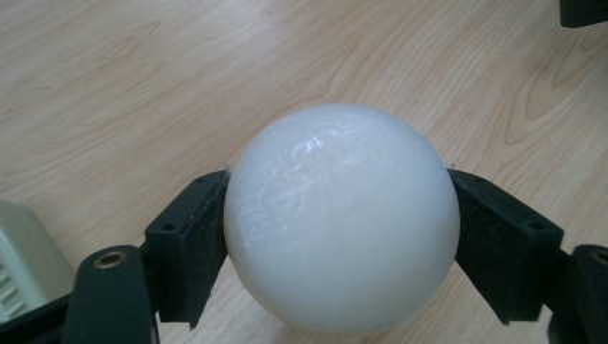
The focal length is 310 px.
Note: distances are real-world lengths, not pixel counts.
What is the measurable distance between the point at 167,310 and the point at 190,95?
19.0 cm

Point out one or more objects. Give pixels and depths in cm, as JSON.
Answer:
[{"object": "white ball", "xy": [342, 218], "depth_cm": 7.2}, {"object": "wooden table", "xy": [144, 86], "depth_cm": 23.4}, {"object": "green basket", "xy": [22, 264], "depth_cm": 14.5}]

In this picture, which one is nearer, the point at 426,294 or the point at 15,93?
the point at 426,294

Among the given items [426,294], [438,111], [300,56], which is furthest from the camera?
[300,56]

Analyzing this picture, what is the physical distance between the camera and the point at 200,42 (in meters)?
0.254

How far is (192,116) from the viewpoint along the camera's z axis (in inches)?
8.69

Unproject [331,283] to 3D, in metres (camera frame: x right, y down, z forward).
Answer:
(0.006, 0.025, 0.070)

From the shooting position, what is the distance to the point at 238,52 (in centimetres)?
24.7

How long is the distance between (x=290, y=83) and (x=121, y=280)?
19.5 cm

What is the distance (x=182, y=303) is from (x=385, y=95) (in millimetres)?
196

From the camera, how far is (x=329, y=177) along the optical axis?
0.074 meters

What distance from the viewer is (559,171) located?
192mm

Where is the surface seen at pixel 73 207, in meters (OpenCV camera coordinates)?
(-0.144, 0.022, 0.193)

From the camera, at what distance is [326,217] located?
0.072 meters

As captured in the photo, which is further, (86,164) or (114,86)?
(114,86)

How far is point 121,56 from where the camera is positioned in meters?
0.249

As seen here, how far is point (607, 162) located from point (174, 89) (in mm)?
295

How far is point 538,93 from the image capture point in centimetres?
22.0
